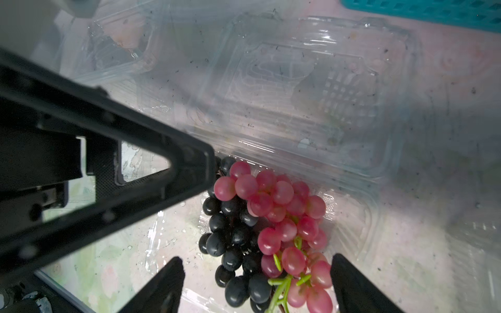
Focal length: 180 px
**The open container at column 365, row 211 would fall on which page of a book spread, right or left, if the image is printed mirrored?**
Left

**Which side of the open container at column 365, row 211 do I nudge, left or right, so it ends up farther from the middle of the image?**
Left

**To approach the lid at column 297, row 82 from its side facing toward the gripper, should you come in from the left or right, in the camera's view?**
Left

